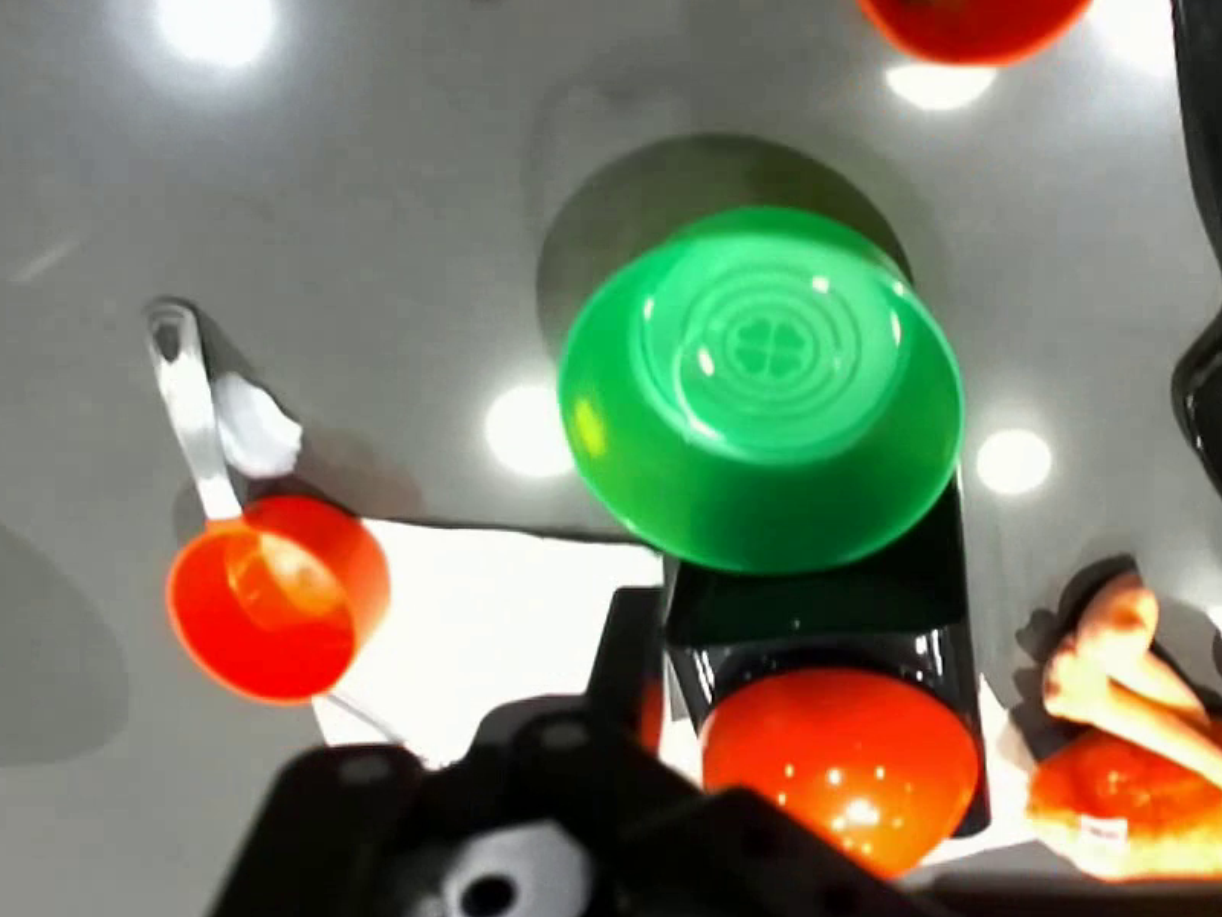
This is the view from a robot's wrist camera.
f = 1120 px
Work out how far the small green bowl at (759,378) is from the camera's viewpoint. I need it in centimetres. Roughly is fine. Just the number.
37

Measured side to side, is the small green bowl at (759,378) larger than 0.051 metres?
Yes

